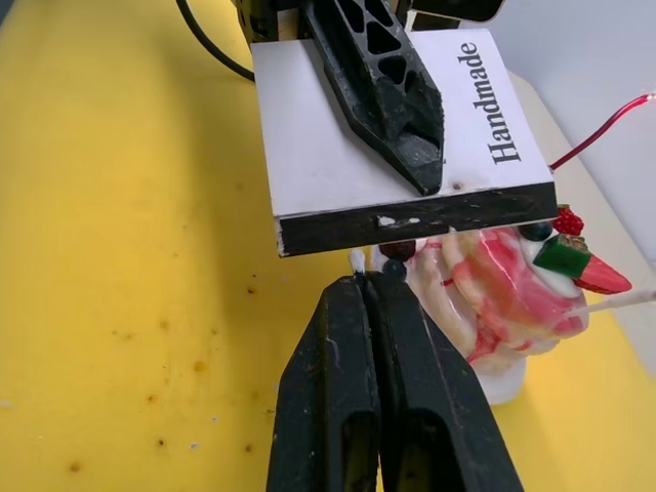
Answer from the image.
What's the range from the camera to the spot at (283, 221), in centimetres? 9.9 cm
Estimate depth: the match seen at (357, 263). Answer in centimetres. 10.6 cm
Do you think the spot at (385, 88) or the spot at (322, 353) is closer to the camera? The spot at (322, 353)
